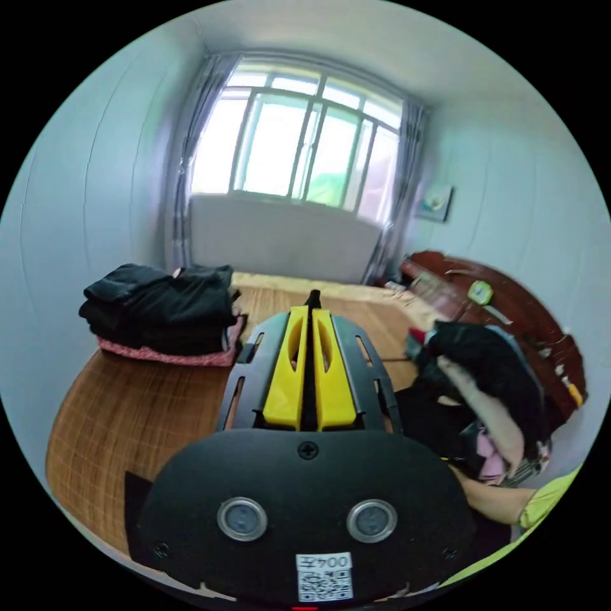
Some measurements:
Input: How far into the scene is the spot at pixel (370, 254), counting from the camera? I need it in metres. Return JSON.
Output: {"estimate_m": 2.46}
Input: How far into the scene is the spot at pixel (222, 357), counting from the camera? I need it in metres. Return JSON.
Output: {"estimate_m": 0.61}
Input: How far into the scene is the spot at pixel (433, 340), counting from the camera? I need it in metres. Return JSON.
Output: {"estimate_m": 0.80}
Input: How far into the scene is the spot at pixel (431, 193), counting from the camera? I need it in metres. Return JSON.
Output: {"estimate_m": 1.71}
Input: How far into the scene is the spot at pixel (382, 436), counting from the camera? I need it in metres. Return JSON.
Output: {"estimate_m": 0.05}
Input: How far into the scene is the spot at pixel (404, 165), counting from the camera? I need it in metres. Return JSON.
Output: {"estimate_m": 1.76}
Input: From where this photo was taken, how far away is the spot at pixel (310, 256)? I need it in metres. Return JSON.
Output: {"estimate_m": 2.27}
